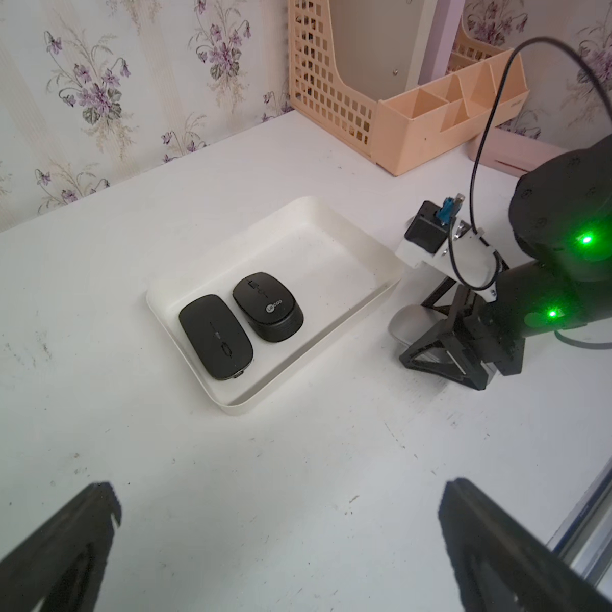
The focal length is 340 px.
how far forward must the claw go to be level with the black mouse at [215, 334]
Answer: Still 26.5 centimeters.
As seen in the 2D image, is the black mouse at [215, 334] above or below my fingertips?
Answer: The black mouse at [215, 334] appears above the fingertips in the 2D image.
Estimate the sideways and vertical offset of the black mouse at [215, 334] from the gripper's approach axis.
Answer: You'd move 7.2 centimeters left and 11.6 centimeters down.
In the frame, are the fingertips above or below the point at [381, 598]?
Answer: In the frame, the fingertips are above the point at [381, 598].
